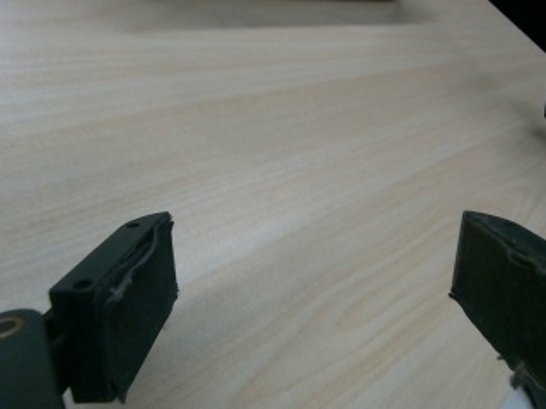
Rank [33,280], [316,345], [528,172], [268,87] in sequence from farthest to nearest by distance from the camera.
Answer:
[528,172], [268,87], [316,345], [33,280]

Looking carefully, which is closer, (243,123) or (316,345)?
(316,345)

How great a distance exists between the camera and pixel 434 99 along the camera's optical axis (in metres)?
0.290

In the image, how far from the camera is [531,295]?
0.068 metres

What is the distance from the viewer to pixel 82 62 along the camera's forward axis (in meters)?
0.173

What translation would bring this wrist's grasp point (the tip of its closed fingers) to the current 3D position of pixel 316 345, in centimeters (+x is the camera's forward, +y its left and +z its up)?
(2.8, -0.3, -4.6)

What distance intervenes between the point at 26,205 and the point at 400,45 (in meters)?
0.308

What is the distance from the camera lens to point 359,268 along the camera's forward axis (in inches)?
6.68

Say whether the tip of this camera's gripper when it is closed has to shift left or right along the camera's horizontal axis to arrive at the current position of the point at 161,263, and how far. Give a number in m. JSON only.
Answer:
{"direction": "left", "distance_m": 0.040}

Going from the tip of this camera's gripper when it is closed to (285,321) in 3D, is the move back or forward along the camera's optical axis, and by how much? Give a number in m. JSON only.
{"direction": "forward", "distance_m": 0.029}

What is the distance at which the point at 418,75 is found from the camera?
0.303m

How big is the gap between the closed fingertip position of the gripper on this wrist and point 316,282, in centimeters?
5.1

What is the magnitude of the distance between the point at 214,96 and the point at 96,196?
3.29 inches

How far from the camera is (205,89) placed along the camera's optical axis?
0.195m

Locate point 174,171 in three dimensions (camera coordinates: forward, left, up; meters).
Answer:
(0.160, 0.042, 0.014)

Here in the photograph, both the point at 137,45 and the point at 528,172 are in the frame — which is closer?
the point at 137,45

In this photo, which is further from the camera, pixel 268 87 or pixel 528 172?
pixel 528 172

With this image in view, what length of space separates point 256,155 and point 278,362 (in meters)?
0.095

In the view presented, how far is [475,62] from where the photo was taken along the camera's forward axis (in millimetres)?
370

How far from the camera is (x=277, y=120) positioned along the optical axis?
20.3cm

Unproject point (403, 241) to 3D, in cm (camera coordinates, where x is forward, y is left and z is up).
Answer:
(19.0, -6.8, -1.9)

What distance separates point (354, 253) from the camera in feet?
0.568

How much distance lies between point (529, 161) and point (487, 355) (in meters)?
0.203

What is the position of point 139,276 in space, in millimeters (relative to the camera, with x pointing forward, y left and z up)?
(76, 27, -15)

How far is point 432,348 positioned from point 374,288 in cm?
3.6

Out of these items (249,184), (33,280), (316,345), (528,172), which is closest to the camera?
(33,280)

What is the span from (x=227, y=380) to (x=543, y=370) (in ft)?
0.297
